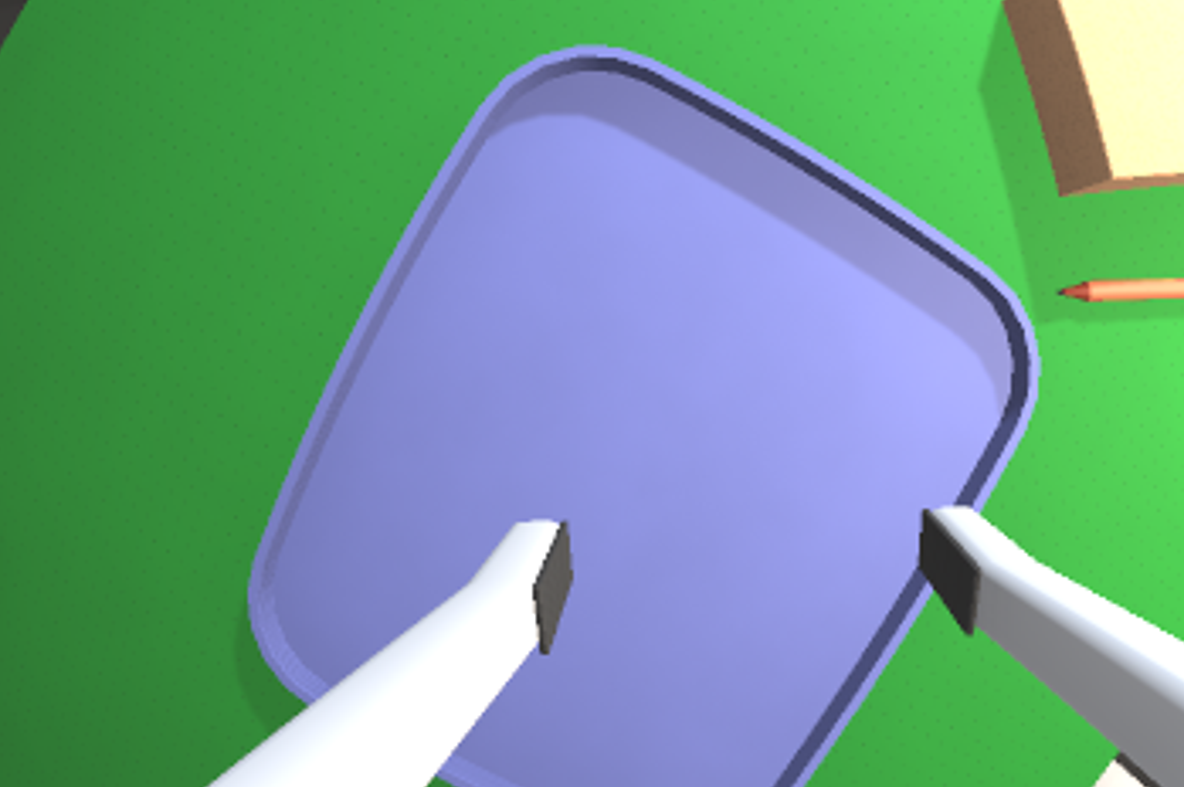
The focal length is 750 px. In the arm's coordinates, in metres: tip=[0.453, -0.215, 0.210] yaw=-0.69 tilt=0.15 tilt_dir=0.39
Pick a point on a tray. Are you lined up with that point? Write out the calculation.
Tray: at (676, 435)
Where the gripper would land: (687, 448)
Gap right in the image ≈ -0.003 m
Gap up in the image ≈ 0.005 m
Image right, in the arm's axes = (cos(yaw), sin(yaw)) = (cos(-0.69), sin(-0.69)) = (0.771, -0.637)
Image up, in the arm's axes = (-sin(yaw), cos(yaw)) = (0.637, 0.771)
Move = gap right * image right + gap up * image up = -0.003 * (0.771, -0.637) + 0.005 * (0.637, 0.771) = (0.001, 0.006) m
Target = tip + move = (0.453, -0.215) + (0.001, 0.006) = (0.454, -0.209) m
Length of the move = sqrt(0.001^2 + 0.006^2) = 0.006 m
Lined up (within 0.02 m)? 0.006 < 0.02, so yes
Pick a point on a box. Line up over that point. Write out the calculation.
Box: at (1165, 79)
Where the gripper would land: (687, 448)
Gap right in the image ≈ 0.206 m
Gap up in the image ≈ 0.157 m
Image right, in the arm's axes = (cos(yaw), sin(yaw)) = (cos(-0.69), sin(-0.69)) = (0.771, -0.637)
Image up, in the arm's axes = (-sin(yaw), cos(yaw)) = (0.637, 0.771)
Move = gap right * image right + gap up * image up = 0.206 * (0.771, -0.637) + 0.157 * (0.637, 0.771) = (0.259, -0.010) m
Target = tip + move = (0.453, -0.215) + (0.259, -0.010) = (0.712, -0.225) m
Length of the move = sqrt(0.259^2 + (-0.010)^2) = 0.259 m
Already lined up (within 0.02 m)? 0.259 >= 0.02, so no
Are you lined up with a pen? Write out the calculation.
Pen: at (1158, 290)
Where the gripper would land: (687, 448)
Gap right in the image ≈ 0.219 m
Gap up in the image ≈ 0.068 m
Image right, in the arm's axes = (cos(yaw), sin(yaw)) = (cos(-0.69), sin(-0.69)) = (0.771, -0.637)
Image up, in the arm's axes = (-sin(yaw), cos(yaw)) = (0.637, 0.771)
Move = gap right * image right + gap up * image up = 0.219 * (0.771, -0.637) + 0.068 * (0.637, 0.771) = (0.212, -0.087) m
Target = tip + move = (0.453, -0.215) + (0.212, -0.087) = (0.665, -0.302) m
Length of the move = sqrt(0.212^2 + (-0.087)^2) = 0.229 m
Lined up (within 0.02 m)? 0.229 >= 0.02, so no
